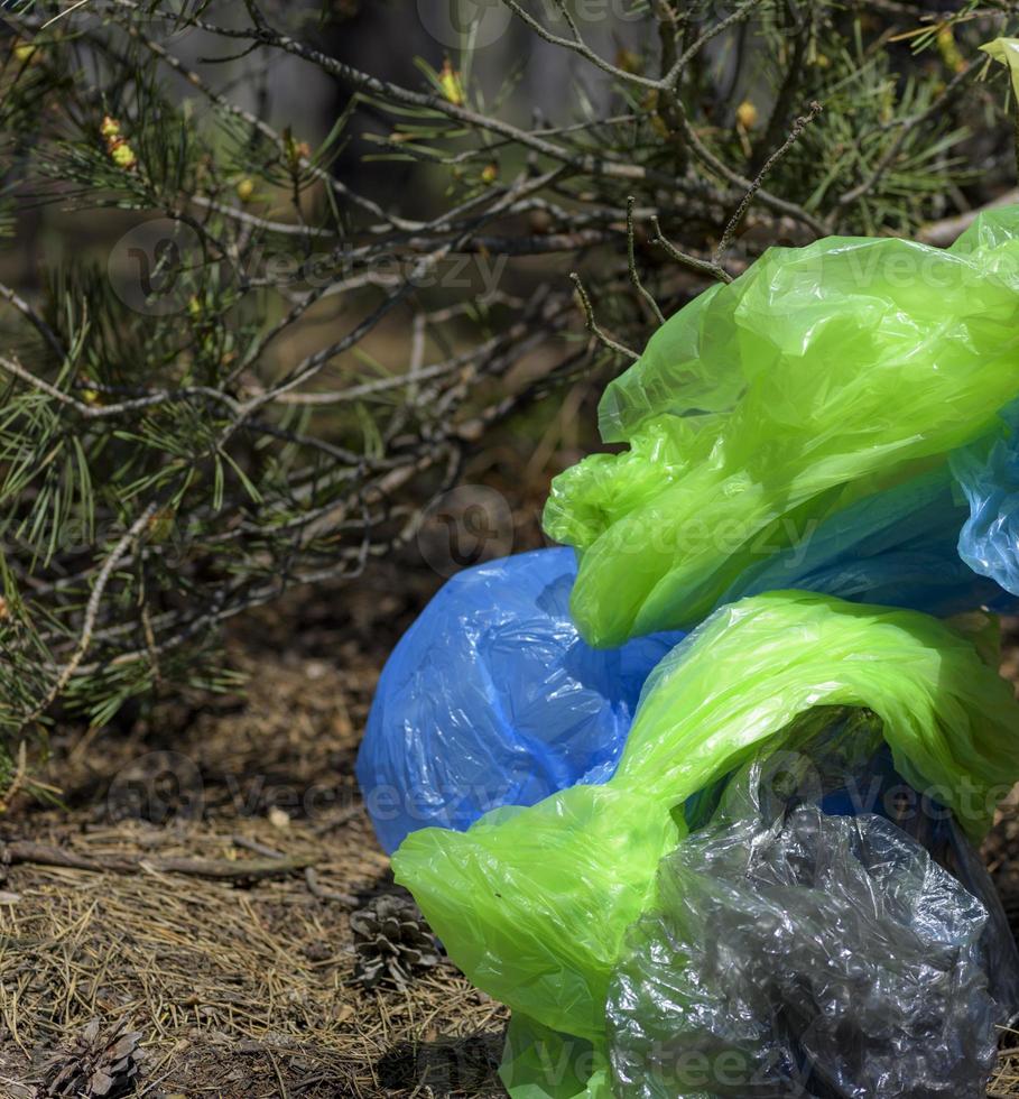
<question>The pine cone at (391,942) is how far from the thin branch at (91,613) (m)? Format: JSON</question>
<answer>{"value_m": 0.224}</answer>
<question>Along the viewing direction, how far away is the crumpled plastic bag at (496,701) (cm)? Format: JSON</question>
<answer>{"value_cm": 84.8}</answer>
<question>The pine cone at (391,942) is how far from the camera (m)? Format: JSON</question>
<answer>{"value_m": 0.884}</answer>
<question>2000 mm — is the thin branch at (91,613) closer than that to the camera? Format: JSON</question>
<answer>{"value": true}</answer>
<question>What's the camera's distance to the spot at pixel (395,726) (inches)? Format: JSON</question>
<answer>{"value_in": 34.1}</answer>
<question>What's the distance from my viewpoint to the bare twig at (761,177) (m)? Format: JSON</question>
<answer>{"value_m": 0.786}</answer>
